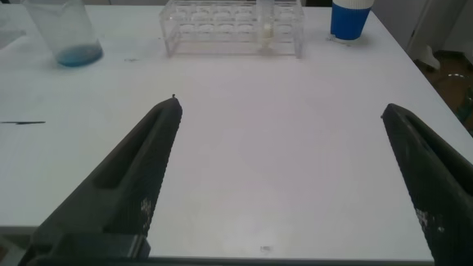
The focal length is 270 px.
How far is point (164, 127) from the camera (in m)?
0.106
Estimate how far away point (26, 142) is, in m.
0.326
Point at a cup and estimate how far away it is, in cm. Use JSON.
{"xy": [352, 7], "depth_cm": 46.1}
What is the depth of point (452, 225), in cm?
7.4
